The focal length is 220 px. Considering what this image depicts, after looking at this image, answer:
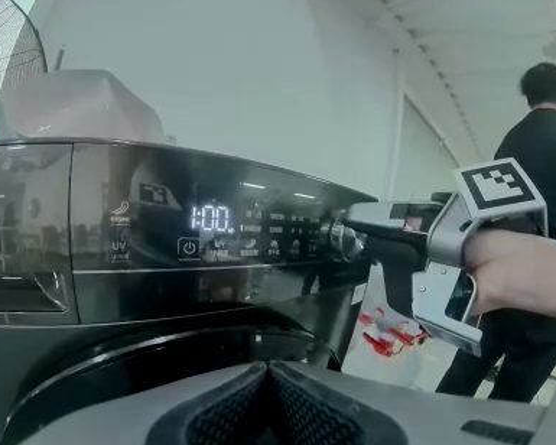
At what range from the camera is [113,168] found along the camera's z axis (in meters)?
0.125

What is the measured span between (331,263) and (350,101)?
4.696 ft

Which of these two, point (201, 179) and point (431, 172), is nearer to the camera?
point (201, 179)

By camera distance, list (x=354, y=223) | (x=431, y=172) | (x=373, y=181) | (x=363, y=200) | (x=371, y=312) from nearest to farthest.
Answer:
(x=354, y=223)
(x=363, y=200)
(x=371, y=312)
(x=373, y=181)
(x=431, y=172)

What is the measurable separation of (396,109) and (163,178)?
213.4 centimetres

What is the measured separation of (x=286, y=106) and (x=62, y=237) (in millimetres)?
1156

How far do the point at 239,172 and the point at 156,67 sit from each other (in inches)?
35.02

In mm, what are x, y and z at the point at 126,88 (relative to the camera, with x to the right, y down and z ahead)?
(-161, -154, 196)

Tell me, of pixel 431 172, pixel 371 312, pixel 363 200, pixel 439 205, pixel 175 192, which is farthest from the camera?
pixel 431 172

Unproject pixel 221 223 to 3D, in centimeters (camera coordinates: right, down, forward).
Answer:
(-4.6, 0.0, 17.5)

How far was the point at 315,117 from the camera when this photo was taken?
3.928 ft

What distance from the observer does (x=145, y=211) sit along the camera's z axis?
5.51 inches

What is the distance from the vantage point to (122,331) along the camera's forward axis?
13.0 centimetres

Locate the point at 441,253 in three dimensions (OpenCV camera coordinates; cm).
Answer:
(13.0, 2.0, 15.3)

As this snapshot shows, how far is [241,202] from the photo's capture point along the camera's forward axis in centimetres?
18.5

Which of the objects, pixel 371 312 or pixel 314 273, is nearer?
pixel 314 273

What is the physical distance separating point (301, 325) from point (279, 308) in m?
0.052

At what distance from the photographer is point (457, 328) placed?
0.121m

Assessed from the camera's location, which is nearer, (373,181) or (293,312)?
(293,312)

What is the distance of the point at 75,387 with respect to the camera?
0.287ft

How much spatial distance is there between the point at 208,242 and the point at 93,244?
86 mm

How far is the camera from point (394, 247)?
0.213m

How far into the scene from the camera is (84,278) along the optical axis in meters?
0.116
